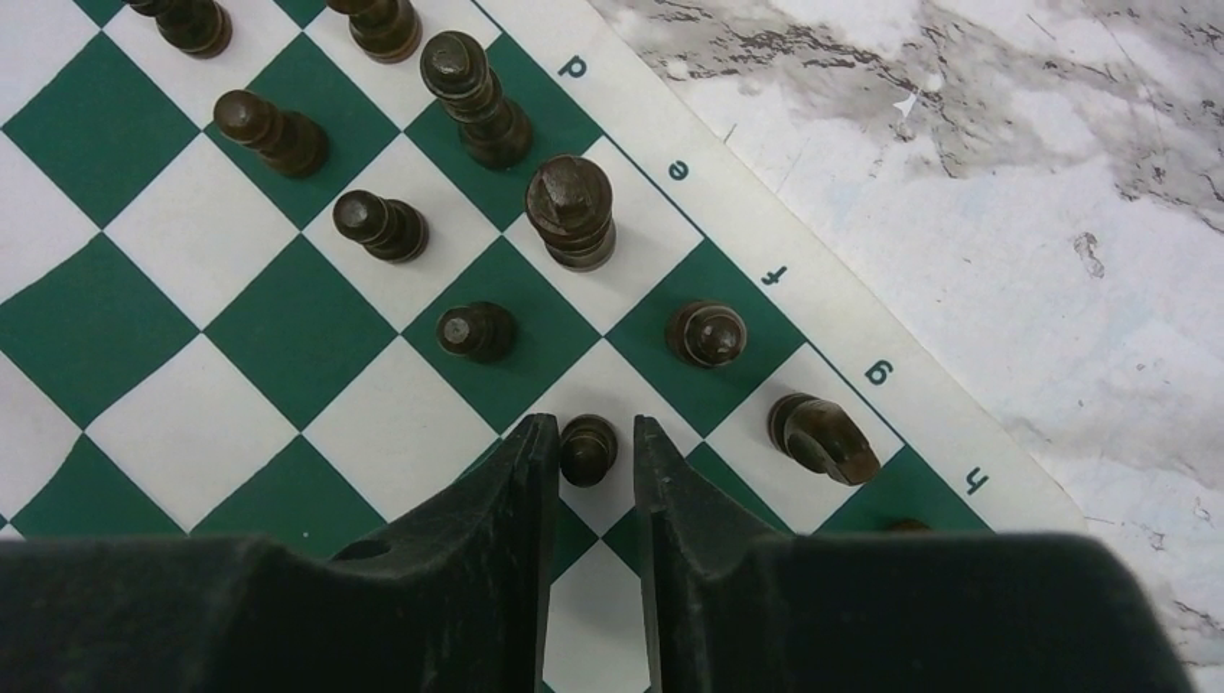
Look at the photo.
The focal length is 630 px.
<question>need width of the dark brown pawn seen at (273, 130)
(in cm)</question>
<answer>Something like 1.1 cm.</answer>
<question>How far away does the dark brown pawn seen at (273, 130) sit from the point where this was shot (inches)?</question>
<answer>It's about 5.6 in away.</answer>
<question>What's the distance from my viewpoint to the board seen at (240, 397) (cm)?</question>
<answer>Looks like 16.2 cm.</answer>
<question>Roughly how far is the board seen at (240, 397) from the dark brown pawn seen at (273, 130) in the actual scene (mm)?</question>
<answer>That's roughly 68 mm.</answer>
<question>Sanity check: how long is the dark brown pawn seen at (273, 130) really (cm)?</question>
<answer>Estimated 2.7 cm.</answer>
